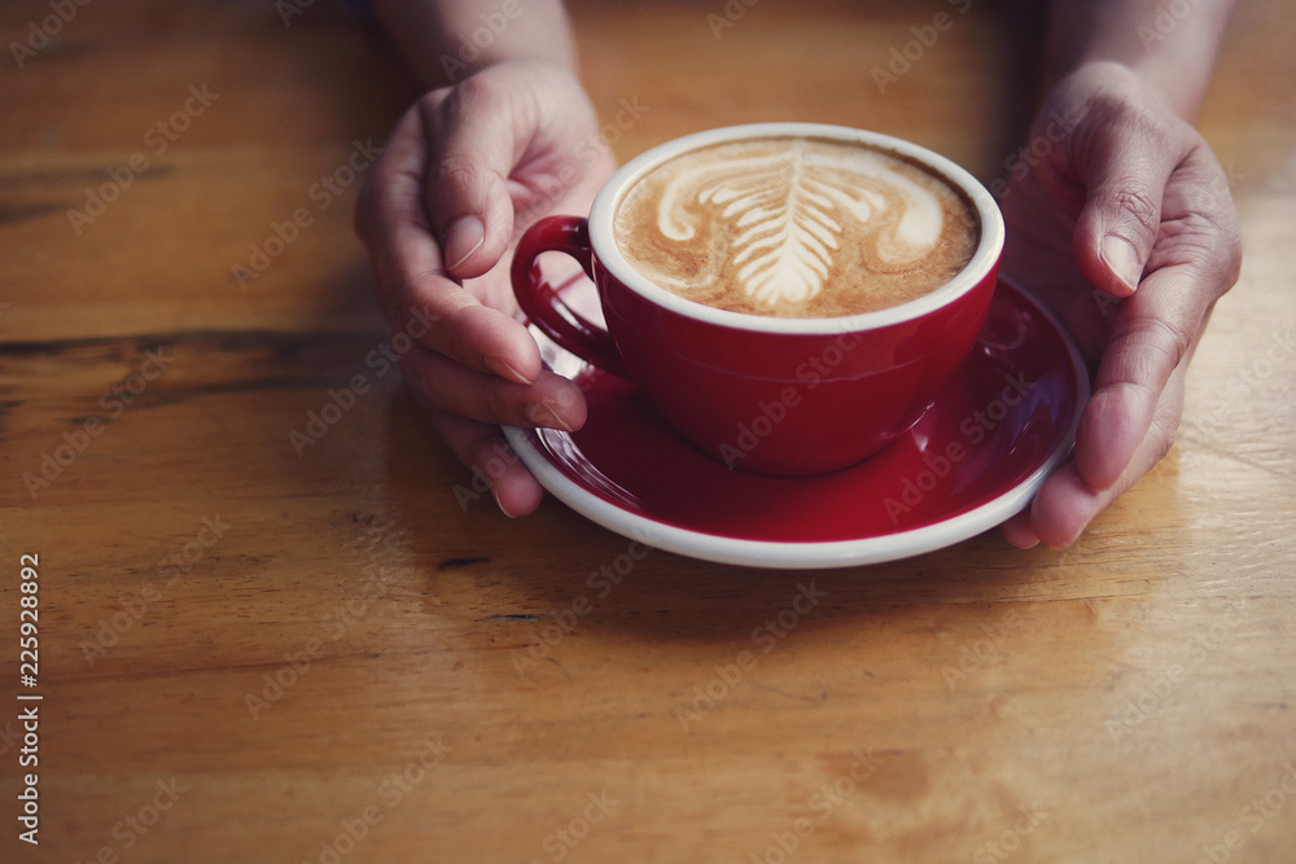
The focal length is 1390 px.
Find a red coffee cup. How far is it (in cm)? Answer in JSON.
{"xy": [765, 356], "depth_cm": 32.8}
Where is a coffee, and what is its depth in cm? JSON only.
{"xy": [796, 227], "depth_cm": 36.8}
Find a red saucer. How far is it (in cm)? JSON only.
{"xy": [848, 504], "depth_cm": 35.4}
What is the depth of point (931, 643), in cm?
33.1
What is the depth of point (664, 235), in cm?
36.6
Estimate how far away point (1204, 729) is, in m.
0.311
